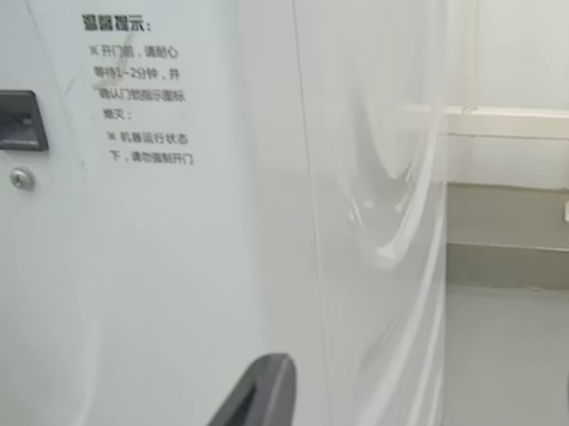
Pick the farther one: the point at (497, 50) or the point at (177, 148). -> The point at (497, 50).
For this image, determine the depth of the point at (218, 129). -> Around 232 mm.
How far is the point at (54, 380) from where the picture was taken? -> Around 329 mm.
What's the distance to the point at (404, 265) from the camera position? -> Around 489 mm.
